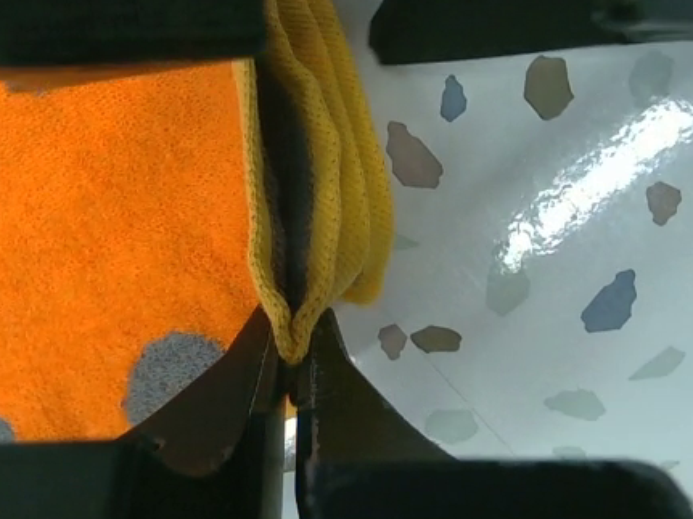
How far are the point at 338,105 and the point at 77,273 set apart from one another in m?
0.090

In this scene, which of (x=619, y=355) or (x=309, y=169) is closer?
(x=309, y=169)

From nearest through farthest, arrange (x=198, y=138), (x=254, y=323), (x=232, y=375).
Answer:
(x=232, y=375) < (x=254, y=323) < (x=198, y=138)

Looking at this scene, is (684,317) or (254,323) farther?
(684,317)

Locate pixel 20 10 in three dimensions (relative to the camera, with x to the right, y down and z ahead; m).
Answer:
(-0.020, -0.015, 0.037)

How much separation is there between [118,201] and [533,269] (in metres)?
0.115

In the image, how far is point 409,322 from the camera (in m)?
0.181

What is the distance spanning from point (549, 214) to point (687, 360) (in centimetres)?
5.5

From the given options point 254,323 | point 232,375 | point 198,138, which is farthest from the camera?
point 198,138

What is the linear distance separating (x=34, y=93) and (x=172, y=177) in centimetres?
4.3

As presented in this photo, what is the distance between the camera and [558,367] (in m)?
0.178

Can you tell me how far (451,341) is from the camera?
181 mm

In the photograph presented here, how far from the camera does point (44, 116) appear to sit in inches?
6.45

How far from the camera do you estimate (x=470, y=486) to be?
1.33 inches

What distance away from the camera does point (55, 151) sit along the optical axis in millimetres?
166

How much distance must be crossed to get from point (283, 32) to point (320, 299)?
62 mm

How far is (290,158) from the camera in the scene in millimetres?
133

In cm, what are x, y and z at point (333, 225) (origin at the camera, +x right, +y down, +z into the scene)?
(-0.3, -0.7, 12.7)

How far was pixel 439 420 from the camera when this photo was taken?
0.613ft

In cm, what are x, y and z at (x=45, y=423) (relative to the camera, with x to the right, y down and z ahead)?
(-9.0, 4.9, 18.7)

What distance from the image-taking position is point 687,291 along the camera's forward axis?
0.168 meters

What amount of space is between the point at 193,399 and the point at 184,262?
86 millimetres

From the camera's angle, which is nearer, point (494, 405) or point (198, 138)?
point (198, 138)
